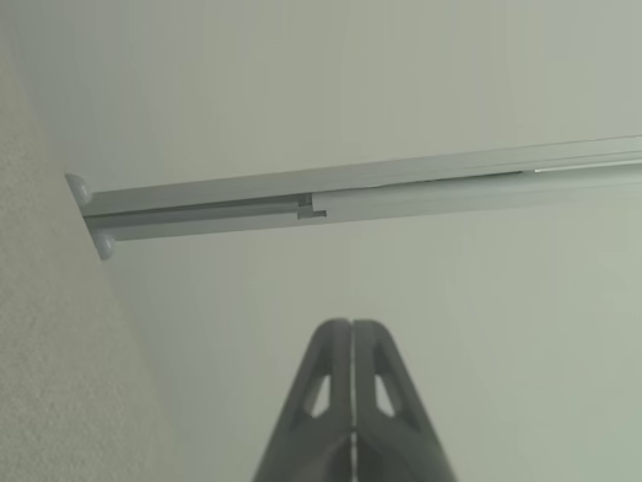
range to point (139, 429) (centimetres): 41.1
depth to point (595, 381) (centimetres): 70.5
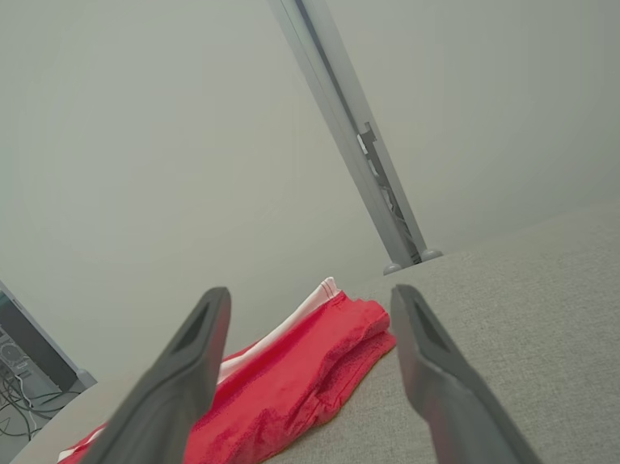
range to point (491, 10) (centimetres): 51.2
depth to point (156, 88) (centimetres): 65.2
